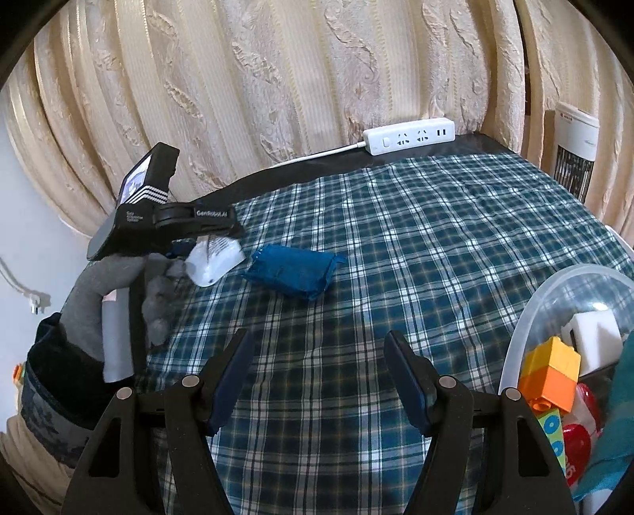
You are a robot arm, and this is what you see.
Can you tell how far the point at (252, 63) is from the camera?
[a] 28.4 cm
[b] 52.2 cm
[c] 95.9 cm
a
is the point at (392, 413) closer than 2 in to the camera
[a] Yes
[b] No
b
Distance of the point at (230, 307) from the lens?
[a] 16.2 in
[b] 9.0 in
b
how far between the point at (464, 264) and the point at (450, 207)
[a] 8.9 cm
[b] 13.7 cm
a
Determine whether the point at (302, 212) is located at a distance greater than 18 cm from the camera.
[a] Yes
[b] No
a
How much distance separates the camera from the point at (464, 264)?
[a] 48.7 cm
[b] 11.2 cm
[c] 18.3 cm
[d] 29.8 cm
c
